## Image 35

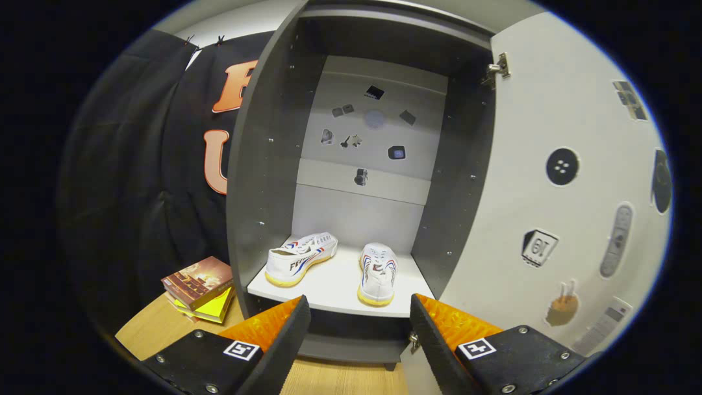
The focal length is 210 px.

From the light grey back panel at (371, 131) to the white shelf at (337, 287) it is 430 mm.
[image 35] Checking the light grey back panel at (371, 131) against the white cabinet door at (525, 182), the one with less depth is the white cabinet door.
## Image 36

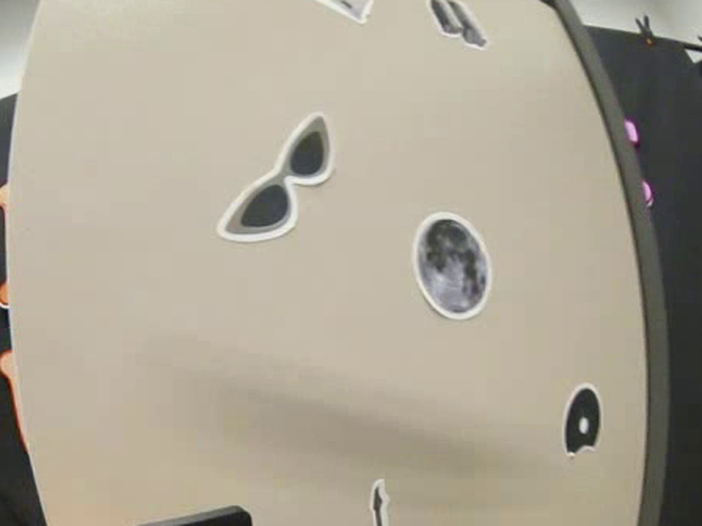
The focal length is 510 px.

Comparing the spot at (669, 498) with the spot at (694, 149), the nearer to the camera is the spot at (669, 498).
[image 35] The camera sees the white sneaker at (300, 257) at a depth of 355 mm.
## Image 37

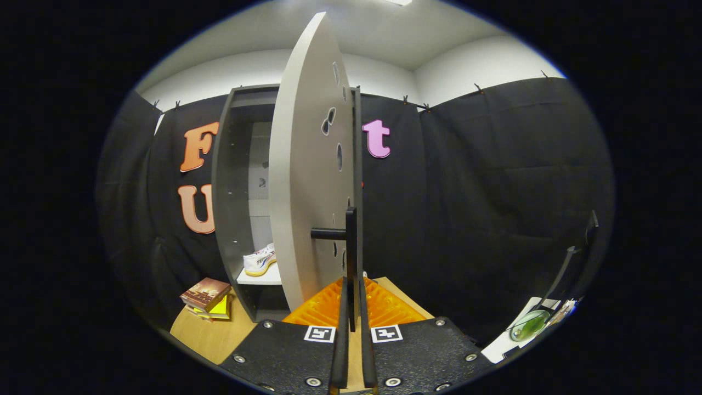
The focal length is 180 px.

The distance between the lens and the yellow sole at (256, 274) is 399 mm.
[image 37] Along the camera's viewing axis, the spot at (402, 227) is 1072 mm out.
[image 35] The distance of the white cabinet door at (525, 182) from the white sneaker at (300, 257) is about 362 mm.
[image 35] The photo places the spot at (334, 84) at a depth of 512 mm.
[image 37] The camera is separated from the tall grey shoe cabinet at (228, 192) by 408 mm.
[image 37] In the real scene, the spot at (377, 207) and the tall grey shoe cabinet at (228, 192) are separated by 782 mm, point to point.
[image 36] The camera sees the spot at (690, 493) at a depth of 736 mm.
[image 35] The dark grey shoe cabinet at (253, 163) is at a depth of 307 mm.
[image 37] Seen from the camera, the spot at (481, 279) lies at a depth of 726 mm.
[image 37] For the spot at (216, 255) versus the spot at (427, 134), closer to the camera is the spot at (216, 255).
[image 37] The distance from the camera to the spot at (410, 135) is 1047 mm.
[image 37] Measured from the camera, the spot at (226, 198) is 391 mm away.
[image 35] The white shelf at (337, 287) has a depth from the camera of 353 mm.
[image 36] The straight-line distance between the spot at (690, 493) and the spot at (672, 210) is 617 mm.
